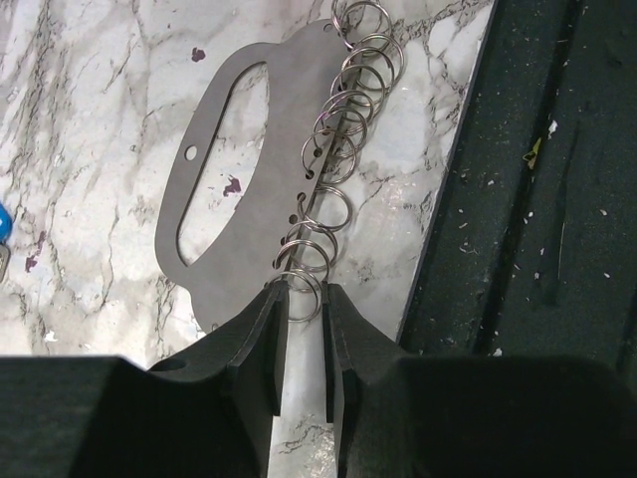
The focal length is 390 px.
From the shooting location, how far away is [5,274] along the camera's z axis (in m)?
0.227

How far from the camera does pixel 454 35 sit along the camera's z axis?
0.535 ft

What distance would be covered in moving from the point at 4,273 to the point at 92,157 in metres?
0.088

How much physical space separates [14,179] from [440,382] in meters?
0.290

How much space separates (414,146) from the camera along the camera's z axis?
16.2 cm

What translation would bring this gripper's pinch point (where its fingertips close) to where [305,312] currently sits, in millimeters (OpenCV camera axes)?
(0, 10, 17)

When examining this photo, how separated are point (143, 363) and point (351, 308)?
0.127m

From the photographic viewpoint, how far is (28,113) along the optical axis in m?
0.242

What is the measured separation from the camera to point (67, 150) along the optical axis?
0.226m

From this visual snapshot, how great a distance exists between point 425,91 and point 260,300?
11.1cm

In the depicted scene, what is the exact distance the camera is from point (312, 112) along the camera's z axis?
0.177m

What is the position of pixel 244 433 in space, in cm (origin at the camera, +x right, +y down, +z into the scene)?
(-1.5, 3.8, 7.7)

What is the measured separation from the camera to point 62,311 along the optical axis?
0.209m

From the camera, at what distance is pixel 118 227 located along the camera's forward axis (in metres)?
0.205

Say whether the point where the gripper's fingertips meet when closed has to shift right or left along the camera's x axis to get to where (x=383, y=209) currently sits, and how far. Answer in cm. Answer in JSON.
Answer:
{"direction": "right", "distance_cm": 3.2}

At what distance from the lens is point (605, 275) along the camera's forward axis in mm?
135

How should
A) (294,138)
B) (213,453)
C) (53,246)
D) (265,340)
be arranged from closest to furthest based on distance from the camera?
(213,453) → (265,340) → (294,138) → (53,246)

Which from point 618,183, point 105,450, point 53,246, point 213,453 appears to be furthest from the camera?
point 53,246

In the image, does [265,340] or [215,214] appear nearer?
[265,340]

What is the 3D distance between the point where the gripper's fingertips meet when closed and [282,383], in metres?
0.036

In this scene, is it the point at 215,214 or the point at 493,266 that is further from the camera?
the point at 215,214

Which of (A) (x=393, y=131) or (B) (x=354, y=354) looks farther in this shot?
(A) (x=393, y=131)

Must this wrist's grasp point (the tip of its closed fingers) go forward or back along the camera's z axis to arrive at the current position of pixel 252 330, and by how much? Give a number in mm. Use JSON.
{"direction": "back", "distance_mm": 53}

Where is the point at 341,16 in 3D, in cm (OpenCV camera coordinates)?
(0.9, -10.6, 18.1)

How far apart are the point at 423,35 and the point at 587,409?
173 millimetres

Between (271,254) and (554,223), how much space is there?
11.3 centimetres

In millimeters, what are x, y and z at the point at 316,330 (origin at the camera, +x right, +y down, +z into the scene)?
(-2, 36, 163)
